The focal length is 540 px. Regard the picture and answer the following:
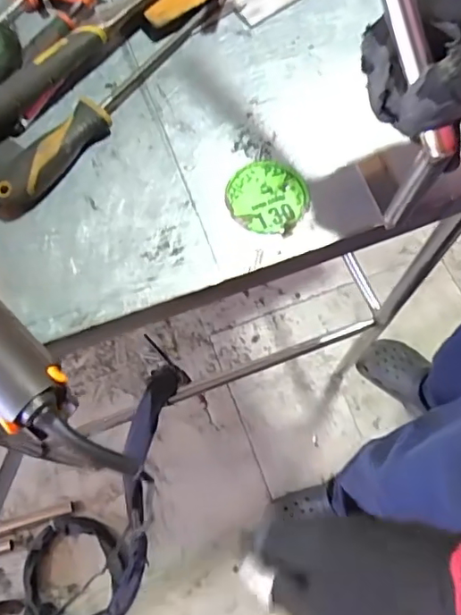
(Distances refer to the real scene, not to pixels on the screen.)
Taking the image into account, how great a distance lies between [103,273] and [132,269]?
0.02m

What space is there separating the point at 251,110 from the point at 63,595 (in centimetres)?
105.9

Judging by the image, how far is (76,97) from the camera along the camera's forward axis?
18.10 inches

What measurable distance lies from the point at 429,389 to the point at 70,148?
96.2cm

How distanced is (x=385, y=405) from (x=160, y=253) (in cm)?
93.6

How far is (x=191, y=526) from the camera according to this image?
3.830ft

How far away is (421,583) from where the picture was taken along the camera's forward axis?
1.306 ft

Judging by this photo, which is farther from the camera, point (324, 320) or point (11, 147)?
point (324, 320)

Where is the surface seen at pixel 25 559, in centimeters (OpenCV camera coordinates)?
(-42.4, 51.4, 114.8)

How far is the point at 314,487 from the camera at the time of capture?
1184mm

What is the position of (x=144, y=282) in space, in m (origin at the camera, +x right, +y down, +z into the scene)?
(-0.066, -0.020, 0.412)

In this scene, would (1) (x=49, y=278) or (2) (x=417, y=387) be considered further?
(2) (x=417, y=387)

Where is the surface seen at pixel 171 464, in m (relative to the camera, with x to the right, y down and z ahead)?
(-0.132, 0.338, 1.215)

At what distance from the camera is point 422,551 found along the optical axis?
0.41 metres

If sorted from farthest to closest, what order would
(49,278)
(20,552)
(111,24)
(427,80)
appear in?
(20,552), (111,24), (49,278), (427,80)

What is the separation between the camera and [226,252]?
418 millimetres

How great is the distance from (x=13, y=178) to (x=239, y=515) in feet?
3.16

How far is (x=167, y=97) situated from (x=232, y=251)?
161 mm

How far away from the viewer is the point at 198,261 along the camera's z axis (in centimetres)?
41.4

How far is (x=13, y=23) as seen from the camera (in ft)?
1.60

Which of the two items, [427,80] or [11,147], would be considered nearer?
[427,80]

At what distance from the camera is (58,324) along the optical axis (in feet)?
1.31

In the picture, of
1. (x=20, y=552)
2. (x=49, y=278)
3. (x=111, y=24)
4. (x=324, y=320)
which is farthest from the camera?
(x=324, y=320)
